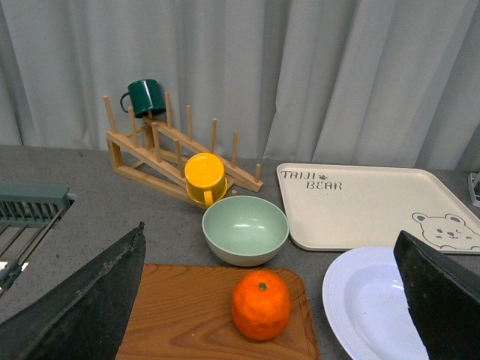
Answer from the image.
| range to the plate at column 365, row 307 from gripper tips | 38.4 centimetres |
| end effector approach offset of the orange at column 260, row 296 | 14.8 centimetres |
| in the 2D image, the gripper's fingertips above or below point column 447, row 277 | Above |
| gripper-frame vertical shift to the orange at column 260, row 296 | Down: 20.9 centimetres |
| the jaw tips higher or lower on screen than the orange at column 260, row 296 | Higher |
